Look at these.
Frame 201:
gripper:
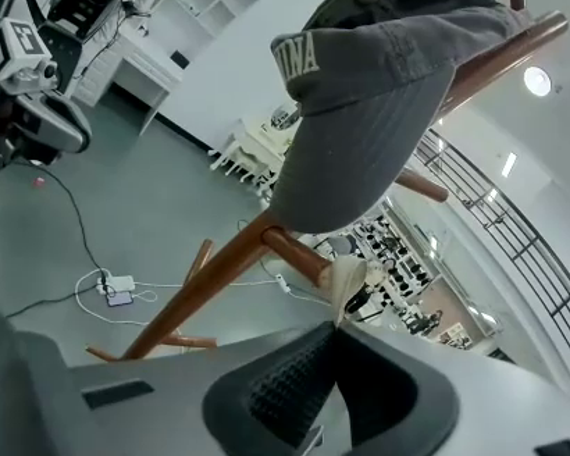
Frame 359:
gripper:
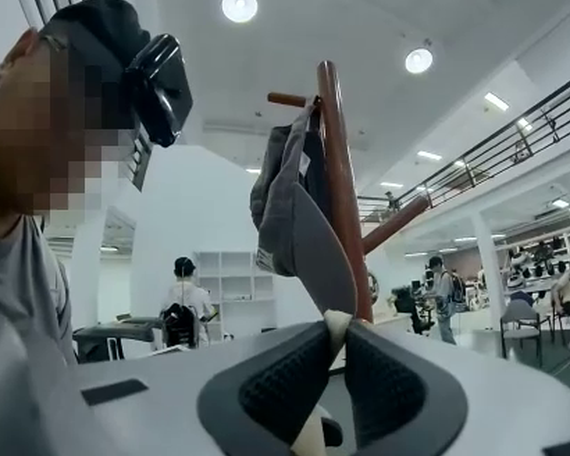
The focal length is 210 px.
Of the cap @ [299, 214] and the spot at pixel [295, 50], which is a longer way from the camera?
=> That's the spot at pixel [295, 50].
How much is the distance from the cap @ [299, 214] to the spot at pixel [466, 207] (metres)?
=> About 4.40 m, straight-line.
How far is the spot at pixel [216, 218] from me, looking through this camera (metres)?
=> 2.95 m, roughly.
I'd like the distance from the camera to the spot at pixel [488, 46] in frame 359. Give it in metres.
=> The spot at pixel [488, 46] in frame 359 sits about 1.81 m away.
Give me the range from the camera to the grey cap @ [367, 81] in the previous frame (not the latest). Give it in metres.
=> Roughly 0.09 m from the viewpoint.
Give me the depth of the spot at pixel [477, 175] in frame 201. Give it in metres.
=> Roughly 2.94 m from the viewpoint.
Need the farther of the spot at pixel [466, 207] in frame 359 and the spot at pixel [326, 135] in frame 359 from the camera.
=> The spot at pixel [466, 207] in frame 359, by depth.
